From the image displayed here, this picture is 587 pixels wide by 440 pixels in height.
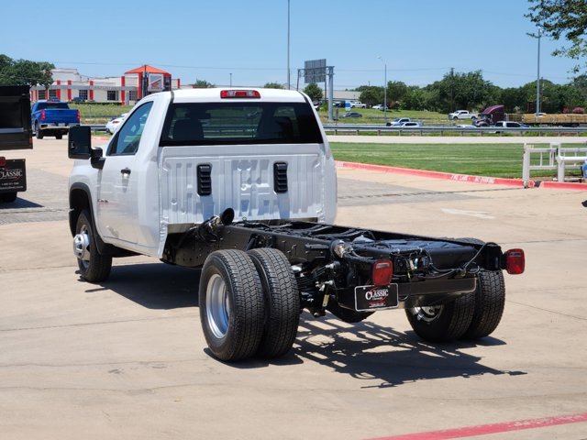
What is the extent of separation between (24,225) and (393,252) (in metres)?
10.9

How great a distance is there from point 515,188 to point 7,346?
16.8 metres

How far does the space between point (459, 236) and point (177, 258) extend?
6.55 metres

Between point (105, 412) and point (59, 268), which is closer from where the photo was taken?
point (105, 412)

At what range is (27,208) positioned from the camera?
18.5m

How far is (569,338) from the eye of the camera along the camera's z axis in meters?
8.29

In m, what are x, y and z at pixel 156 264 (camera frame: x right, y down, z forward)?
(-1.80, 0.58, 12.47)

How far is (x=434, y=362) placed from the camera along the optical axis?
748cm

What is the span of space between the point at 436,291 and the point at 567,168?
60.5 ft

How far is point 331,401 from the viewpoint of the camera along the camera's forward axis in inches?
251

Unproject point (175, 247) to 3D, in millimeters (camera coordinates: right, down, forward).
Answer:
(-1185, 272, 9555)

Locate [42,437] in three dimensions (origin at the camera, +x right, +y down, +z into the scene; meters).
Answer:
(-1.48, 1.28, 5.60)

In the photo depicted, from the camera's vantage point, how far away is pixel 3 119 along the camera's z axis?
1852 cm

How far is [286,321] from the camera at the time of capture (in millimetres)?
7051

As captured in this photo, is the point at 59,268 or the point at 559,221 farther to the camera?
the point at 559,221

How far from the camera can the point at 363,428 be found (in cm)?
580

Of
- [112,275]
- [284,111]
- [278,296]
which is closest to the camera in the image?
[278,296]

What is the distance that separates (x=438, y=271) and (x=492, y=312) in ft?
3.42

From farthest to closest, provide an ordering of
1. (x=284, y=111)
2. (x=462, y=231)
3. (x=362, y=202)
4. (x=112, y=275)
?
1. (x=362, y=202)
2. (x=462, y=231)
3. (x=112, y=275)
4. (x=284, y=111)

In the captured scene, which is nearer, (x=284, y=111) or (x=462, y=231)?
(x=284, y=111)

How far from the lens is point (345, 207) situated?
61.9 feet

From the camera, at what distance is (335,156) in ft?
114

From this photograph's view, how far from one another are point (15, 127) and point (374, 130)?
52080mm
